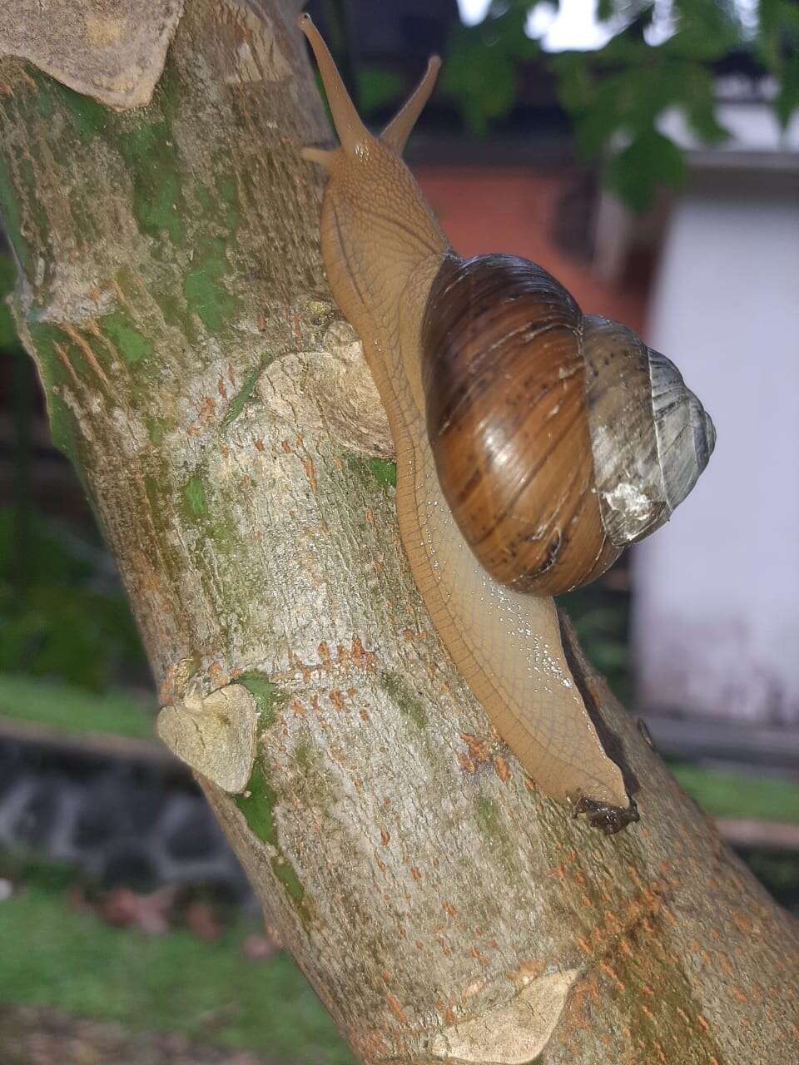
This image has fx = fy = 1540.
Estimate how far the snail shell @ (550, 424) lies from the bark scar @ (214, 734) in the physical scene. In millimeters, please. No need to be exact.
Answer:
65
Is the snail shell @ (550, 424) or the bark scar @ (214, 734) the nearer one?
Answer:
bark scar
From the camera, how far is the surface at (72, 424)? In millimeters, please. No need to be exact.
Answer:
185
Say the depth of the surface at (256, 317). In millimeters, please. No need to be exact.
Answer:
183
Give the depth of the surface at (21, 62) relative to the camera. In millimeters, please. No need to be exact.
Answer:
180
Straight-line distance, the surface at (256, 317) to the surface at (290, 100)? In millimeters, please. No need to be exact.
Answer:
31
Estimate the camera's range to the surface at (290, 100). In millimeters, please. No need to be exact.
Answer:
193
